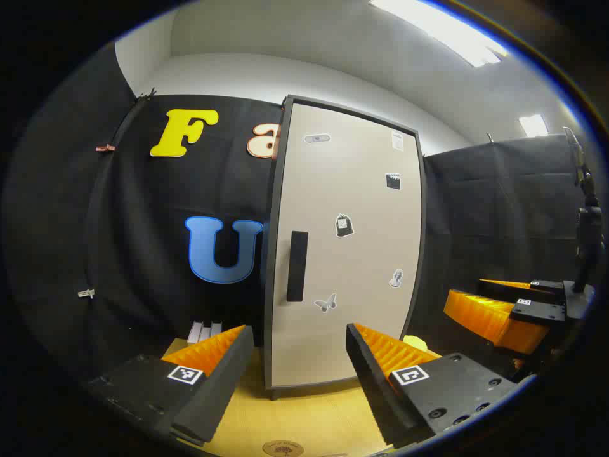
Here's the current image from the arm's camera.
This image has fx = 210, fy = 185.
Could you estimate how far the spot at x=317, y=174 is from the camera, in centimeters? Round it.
approximately 41 centimeters
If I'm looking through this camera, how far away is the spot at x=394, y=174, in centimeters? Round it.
approximately 44 centimeters
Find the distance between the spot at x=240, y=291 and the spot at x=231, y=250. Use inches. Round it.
approximately 8 inches
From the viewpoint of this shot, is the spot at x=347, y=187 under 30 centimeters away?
no
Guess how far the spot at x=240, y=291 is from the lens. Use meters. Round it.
approximately 0.81 meters
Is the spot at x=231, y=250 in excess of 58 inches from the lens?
no
